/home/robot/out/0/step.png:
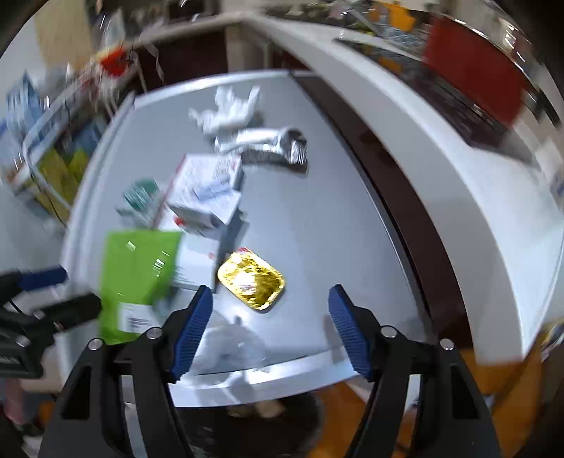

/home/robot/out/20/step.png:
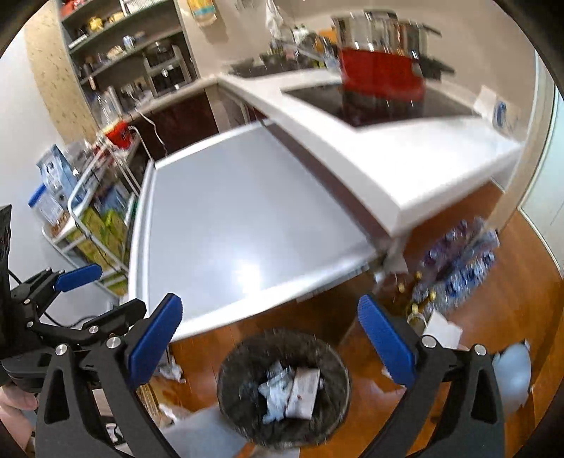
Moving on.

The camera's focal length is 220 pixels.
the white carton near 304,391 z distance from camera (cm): 46.6
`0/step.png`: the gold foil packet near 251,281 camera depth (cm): 16.8
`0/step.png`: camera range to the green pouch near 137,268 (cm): 15.9
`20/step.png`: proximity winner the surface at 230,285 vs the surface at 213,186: surface at 230,285
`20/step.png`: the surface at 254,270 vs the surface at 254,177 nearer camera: surface at 254,270
